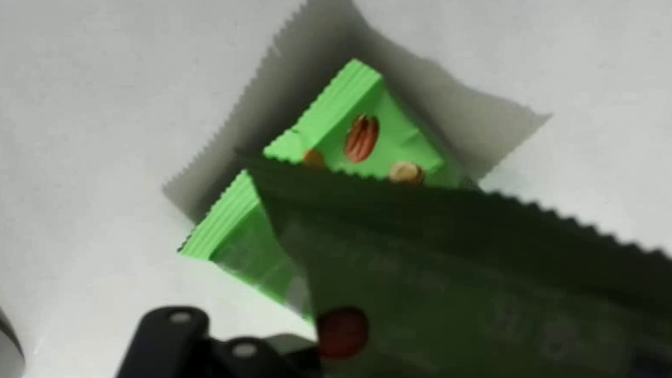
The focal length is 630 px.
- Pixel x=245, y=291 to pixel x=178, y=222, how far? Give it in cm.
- about 4.0 centimeters
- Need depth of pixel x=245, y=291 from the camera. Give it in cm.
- about 23.9 centimeters
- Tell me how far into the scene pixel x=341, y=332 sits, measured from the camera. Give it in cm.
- about 11.3 centimeters
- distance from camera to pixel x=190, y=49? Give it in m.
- about 0.186 meters
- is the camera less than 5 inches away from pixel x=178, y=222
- no
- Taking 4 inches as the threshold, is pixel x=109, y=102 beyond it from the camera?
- yes
